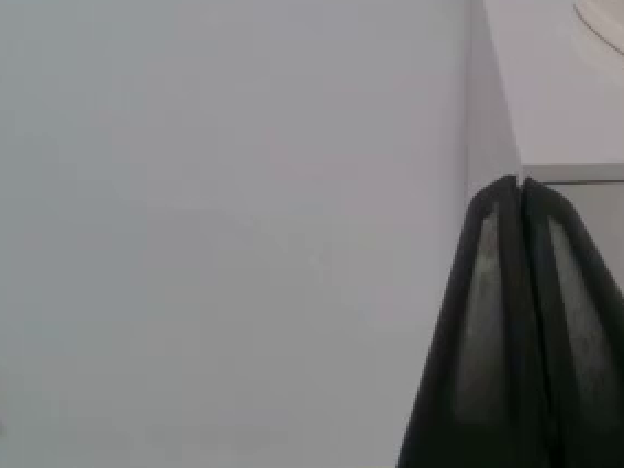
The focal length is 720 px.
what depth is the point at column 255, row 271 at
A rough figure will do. 78 cm
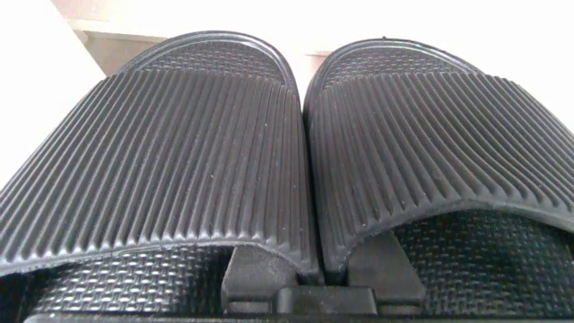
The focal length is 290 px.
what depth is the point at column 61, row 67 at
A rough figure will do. 18 cm
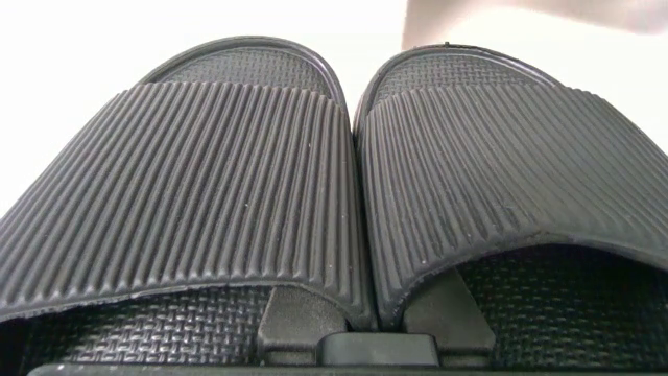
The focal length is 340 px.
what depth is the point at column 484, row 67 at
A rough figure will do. 14 cm
